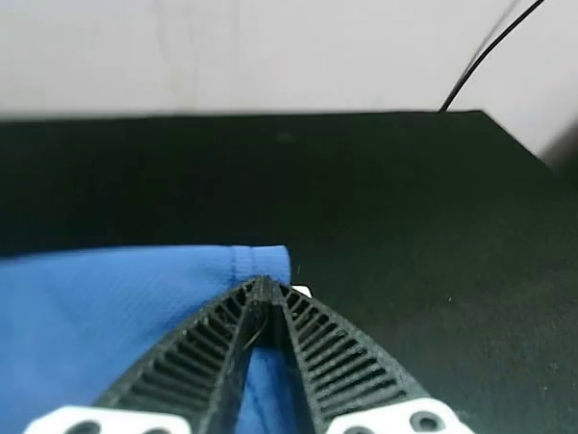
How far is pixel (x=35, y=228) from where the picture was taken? approx. 0.185 m
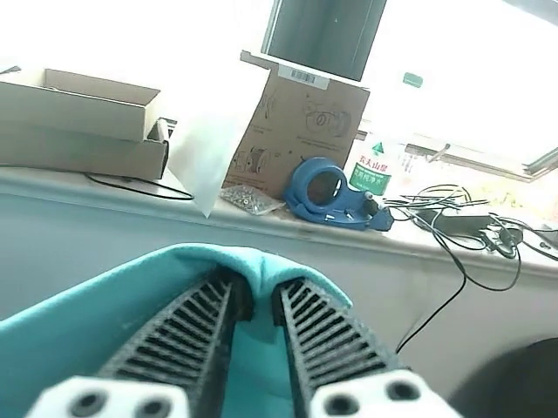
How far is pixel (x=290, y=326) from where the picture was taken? approx. 0.098 m
